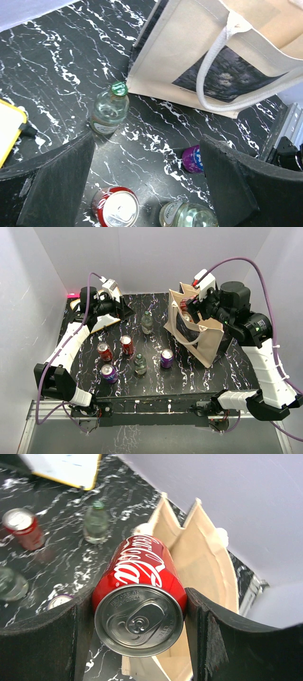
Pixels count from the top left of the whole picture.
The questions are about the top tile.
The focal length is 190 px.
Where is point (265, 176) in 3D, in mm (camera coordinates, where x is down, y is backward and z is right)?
(22, -66, 42)

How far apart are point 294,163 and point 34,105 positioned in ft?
2.289

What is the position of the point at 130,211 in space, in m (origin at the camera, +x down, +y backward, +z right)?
(0.144, -0.274, -0.025)

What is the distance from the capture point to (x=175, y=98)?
494mm

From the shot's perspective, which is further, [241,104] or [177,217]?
[241,104]

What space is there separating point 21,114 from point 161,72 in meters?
0.288

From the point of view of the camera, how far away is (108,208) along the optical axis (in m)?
0.264

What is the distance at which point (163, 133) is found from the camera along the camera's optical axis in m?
0.471

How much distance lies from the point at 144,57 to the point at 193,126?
23.8 centimetres

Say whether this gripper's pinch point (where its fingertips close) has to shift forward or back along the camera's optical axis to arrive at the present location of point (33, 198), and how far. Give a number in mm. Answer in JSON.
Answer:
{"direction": "back", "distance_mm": 79}

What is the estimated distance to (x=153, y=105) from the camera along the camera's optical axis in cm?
49.1

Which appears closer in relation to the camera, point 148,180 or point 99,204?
point 99,204

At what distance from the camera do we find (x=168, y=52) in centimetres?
35.0

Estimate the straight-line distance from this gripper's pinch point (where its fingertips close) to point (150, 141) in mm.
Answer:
305

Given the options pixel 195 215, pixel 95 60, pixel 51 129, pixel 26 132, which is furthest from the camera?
pixel 95 60

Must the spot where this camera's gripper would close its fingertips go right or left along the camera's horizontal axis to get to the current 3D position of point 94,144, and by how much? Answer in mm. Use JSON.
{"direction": "left", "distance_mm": 42}

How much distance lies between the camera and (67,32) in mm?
475

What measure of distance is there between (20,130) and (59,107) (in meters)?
0.090

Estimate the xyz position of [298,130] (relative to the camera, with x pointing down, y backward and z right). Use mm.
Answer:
(59, -677, 558)

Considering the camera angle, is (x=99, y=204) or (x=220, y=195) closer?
(x=220, y=195)

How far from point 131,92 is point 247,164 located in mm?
410

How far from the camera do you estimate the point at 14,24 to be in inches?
16.96

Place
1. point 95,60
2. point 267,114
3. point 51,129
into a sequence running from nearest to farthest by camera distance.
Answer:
point 51,129 < point 95,60 < point 267,114

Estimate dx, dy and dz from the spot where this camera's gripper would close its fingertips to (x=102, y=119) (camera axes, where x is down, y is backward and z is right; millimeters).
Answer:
(-11, -178, -77)

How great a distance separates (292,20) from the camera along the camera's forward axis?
384 millimetres

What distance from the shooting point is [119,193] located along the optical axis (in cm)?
27.9

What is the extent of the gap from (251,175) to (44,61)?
1.559 feet
